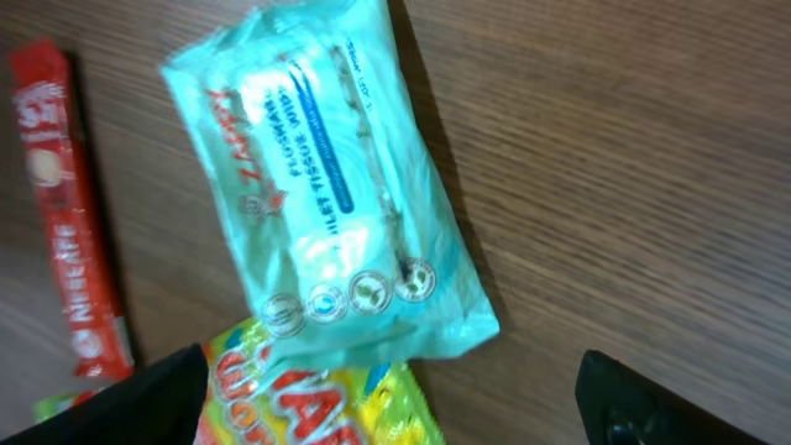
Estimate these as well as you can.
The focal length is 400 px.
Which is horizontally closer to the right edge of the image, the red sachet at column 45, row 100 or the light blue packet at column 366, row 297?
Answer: the light blue packet
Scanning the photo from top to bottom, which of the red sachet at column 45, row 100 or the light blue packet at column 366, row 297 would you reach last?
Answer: the light blue packet
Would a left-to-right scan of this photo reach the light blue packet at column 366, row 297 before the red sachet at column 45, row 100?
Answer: no
